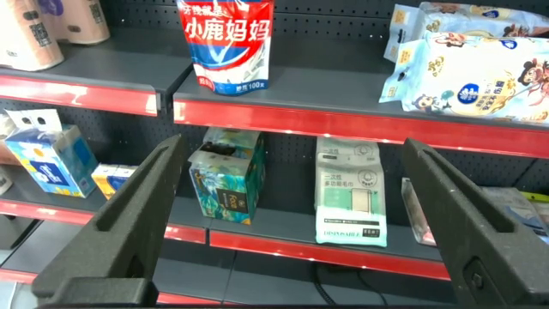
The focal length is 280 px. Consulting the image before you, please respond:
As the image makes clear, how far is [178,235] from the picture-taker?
698 mm

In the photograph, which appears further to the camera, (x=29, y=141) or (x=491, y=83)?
(x=29, y=141)

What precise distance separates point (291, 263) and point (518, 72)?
2.694ft

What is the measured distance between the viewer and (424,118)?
418mm

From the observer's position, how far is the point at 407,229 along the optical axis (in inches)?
28.46

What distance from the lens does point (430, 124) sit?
41.9 cm

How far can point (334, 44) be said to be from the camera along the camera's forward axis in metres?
0.609

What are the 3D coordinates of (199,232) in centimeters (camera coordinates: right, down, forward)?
(-18.3, 17.9, 69.1)

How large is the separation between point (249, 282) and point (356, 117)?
2.357 ft

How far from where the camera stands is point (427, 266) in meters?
0.665

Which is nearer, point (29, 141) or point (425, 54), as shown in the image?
point (425, 54)

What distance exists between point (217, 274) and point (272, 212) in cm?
36.7

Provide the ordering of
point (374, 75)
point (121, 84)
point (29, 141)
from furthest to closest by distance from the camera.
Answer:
point (29, 141) → point (374, 75) → point (121, 84)

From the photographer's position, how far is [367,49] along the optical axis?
59.5cm

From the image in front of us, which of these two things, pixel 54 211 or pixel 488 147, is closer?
pixel 488 147

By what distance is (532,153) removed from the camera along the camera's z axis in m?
0.417

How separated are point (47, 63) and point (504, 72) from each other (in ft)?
2.356

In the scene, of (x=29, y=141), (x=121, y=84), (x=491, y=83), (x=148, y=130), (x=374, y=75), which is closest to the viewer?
(x=491, y=83)

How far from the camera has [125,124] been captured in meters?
0.840

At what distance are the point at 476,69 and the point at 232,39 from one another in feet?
1.113

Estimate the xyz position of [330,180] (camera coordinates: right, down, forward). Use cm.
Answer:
(14.2, 5.4, 70.5)

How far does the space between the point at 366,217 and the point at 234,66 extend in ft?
1.547

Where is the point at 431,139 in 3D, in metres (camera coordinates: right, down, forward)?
(0.241, -0.030, 0.427)
